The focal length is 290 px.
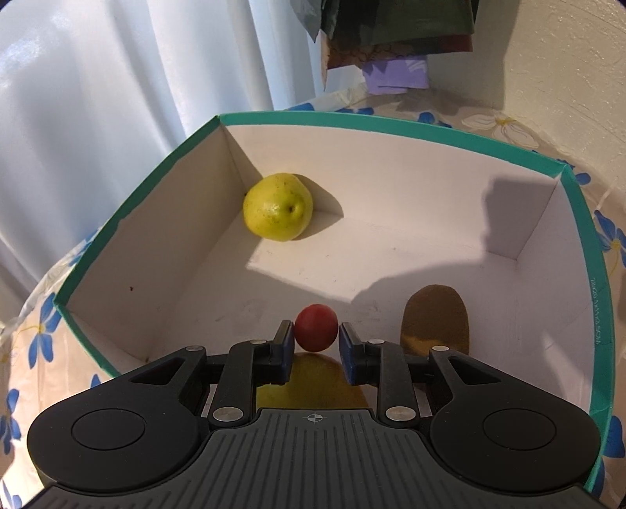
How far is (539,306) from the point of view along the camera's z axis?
0.513 ft

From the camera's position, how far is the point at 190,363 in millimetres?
81

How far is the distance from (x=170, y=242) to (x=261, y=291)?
0.09m

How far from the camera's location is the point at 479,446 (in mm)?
46

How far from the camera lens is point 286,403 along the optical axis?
5.40 inches

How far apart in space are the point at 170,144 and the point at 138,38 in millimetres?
185

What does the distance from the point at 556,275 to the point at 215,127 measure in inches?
11.46

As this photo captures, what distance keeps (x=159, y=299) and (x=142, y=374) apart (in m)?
0.17

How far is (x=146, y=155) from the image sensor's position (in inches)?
15.01

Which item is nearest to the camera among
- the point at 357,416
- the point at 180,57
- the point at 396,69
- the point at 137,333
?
the point at 357,416

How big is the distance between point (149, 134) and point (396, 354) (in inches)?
17.51

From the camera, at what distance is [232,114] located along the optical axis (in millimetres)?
229

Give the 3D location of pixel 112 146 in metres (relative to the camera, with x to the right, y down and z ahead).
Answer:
(-0.298, -0.166, 0.336)

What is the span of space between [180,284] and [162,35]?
1.111ft

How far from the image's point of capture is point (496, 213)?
19.6 centimetres

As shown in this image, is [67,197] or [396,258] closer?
[396,258]

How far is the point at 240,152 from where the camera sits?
261mm

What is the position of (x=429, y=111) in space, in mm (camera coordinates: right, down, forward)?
(172, -218, 372)

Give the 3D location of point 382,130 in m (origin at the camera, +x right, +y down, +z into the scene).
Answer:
(0.050, -0.091, 0.191)

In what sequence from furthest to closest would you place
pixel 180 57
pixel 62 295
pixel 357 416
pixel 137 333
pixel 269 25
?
pixel 269 25 > pixel 180 57 > pixel 137 333 > pixel 62 295 > pixel 357 416

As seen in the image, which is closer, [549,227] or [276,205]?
[549,227]

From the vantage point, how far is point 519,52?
0.26 meters

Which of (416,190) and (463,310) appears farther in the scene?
(416,190)
